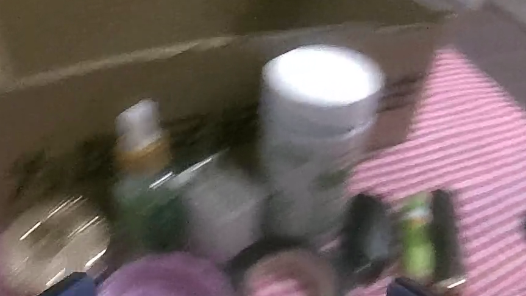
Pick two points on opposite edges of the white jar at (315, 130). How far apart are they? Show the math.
Physical size ≈ 10.5 cm
Endpoints: (299, 237), (328, 46)
Apparent size = √((328 − 299)² + (237 − 46)²) = 193 px
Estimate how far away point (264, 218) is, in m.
0.261
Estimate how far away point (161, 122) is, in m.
0.236
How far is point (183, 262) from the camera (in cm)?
22.9
